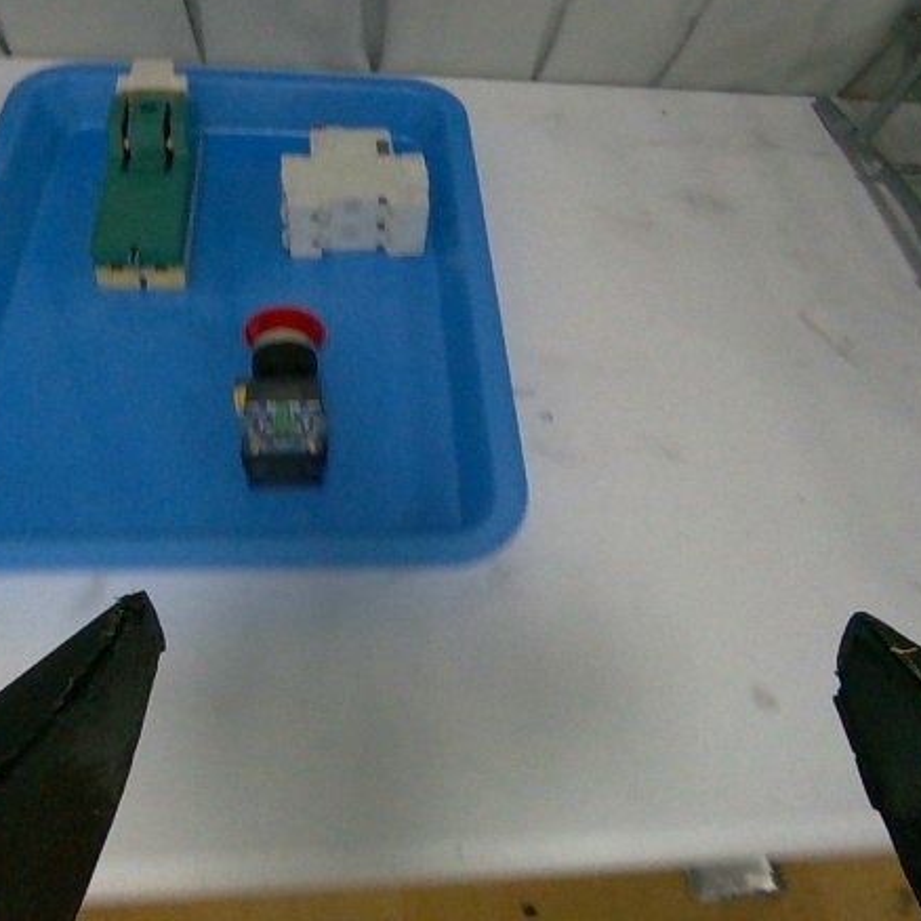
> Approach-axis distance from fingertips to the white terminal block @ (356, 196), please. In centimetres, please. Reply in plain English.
Looking down the gripper's axis, the fingertips are behind the white terminal block @ (356, 196) by 35.3cm.
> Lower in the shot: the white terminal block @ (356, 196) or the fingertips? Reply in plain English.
In the shot, the fingertips appear lower than the white terminal block @ (356, 196).
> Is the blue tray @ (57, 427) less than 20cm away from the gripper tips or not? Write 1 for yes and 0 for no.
0
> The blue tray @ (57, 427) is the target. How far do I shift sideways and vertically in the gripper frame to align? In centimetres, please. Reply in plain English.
The alignment correction needed for the blue tray @ (57, 427) in the gripper's frame is 16.6cm to the left and 11.8cm down.
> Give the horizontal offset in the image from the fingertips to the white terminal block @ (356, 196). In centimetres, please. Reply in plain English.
I need to move sideways to line up with the white terminal block @ (356, 196), and the move is 3.5cm to the left.
